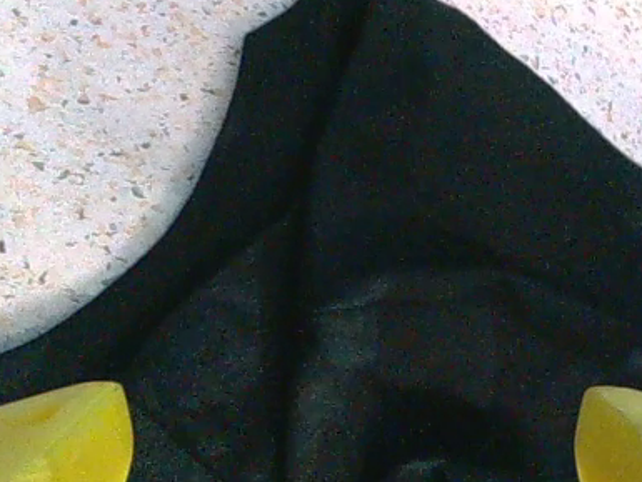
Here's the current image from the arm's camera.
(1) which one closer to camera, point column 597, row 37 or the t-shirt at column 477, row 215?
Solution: the t-shirt at column 477, row 215
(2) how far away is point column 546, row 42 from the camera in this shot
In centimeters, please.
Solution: approximately 25.2 centimeters
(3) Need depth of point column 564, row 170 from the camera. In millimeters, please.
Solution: approximately 239 millimeters
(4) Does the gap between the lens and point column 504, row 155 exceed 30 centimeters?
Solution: no
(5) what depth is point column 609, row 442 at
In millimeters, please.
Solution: approximately 84 millimeters
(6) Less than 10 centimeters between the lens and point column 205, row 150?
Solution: no
